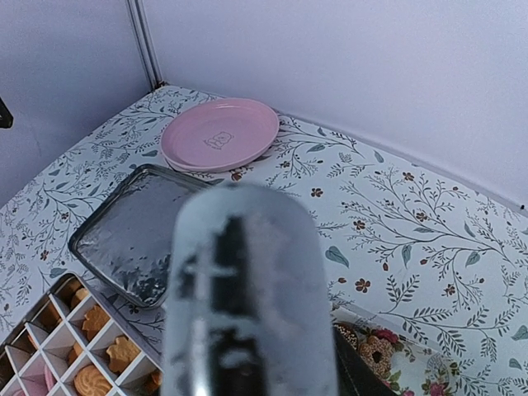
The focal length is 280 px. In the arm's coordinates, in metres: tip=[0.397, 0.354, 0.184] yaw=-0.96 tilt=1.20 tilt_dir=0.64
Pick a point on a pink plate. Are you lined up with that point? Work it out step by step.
Pink plate: at (223, 134)
Going straight down, the gripper lands at: (282, 383)
Gap right in the image ≈ -0.083 m
Gap up in the image ≈ 0.375 m
Image right, in the arm's axes = (cos(yaw), sin(yaw)) = (cos(-0.96), sin(-0.96)) = (0.574, -0.819)
Image up, in the arm's axes = (-sin(yaw), cos(yaw)) = (0.819, 0.574)
Move = gap right · image right + gap up · image up = -0.083 · (0.574, -0.819) + 0.375 · (0.819, 0.574) = (0.259, 0.283) m
Target = tip + move = (0.397, 0.354) + (0.259, 0.283) = (0.656, 0.637) m
Length of the move = √(0.259² + 0.283²) = 0.384 m
Lined up (within 0.02 m)? 0.384 ≥ 0.02, so no
